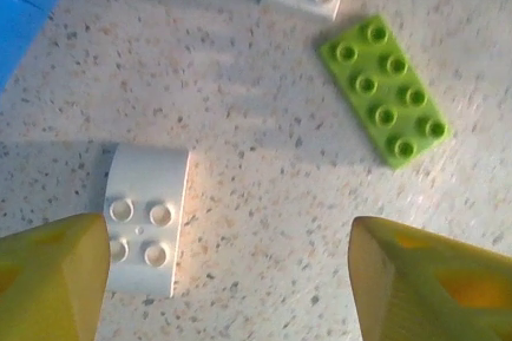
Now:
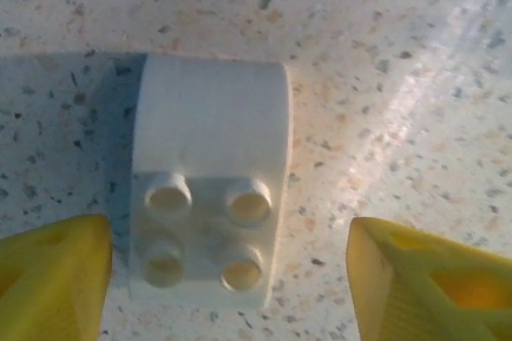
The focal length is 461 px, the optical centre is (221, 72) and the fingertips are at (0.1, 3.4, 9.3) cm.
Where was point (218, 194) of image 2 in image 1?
[147, 210]
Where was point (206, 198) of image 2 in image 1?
[140, 211]
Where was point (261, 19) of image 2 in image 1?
[178, 127]
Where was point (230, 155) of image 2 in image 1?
[155, 189]
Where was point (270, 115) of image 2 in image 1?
[177, 171]
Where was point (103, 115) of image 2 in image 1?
[92, 175]
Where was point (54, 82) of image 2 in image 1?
[69, 156]
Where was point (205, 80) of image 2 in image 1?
[147, 155]
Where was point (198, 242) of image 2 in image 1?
[135, 237]
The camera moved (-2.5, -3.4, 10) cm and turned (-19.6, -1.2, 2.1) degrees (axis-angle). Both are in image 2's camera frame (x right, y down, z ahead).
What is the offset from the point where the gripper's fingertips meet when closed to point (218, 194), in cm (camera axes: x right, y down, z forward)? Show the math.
Match in image 1: (147, 210)
Lens distortion: small
With the camera's turn undone = (147, 210) rotated by (19.6, 1.2, -2.1) degrees = (162, 51)
Disparity in y = 51 - 194 = -143 px
Pixels from centre = 51 - 72 = -21 px
Depth = (focal length * move down - pixels from centre * move ahead) / disparity = (461 * (-3.4) - (-21) * 10) / (-143) = (-1567.4 - (-210)) / (-143) = -1357.4 / (-143) = 9.5 cm
Right of the camera = (x - centre x) * depth / focal length = (218 - 221) * 9.5 / 461 = -0.1 cm
Down from the camera = (y - centre y) * depth / focal length = (194 - 72) * 9.5 / 461 = 2.5 cm
Offset = (right, down, depth) - fingertips = (-0.1, 2.5, 9.5) - (0.1, 3.4, 9.3) = (-0.2, -0.9, 0.2) cm
Between the fingers? maybe
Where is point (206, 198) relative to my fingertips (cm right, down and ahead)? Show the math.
Match in image 1: (140, 211)
Lens distortion: small
With the camera's turn undone = (140, 211) rotated by (19.6, 1.2, -2.1) degrees = (155, 52)
Disparity in y = 52 - 198 = -146 px
Pixels from centre = 52 - 72 = -20 px
Depth = (focal length * move down - pixels from centre * move ahead) / disparity = (461 * (-3.4) - (-20) * 10) / (-146) = (-1567.4 - (-200)) / (-146) = -1367.4 / (-146) = 9.4 cm
Right of the camera = (x - centre x) * depth / focal length = (206 - 221) * 9.4 / 461 = -0.3 cm
Down from the camera = (y - centre y) * depth / focal length = (198 - 72) * 9.4 / 461 = 2.6 cm
Offset = (right, down, depth) - fingertips = (-0.3, 2.6, 9.4) - (0.1, 3.4, 9.3) = (-0.4, -0.8, 0.1) cm
Between the fingers? yes
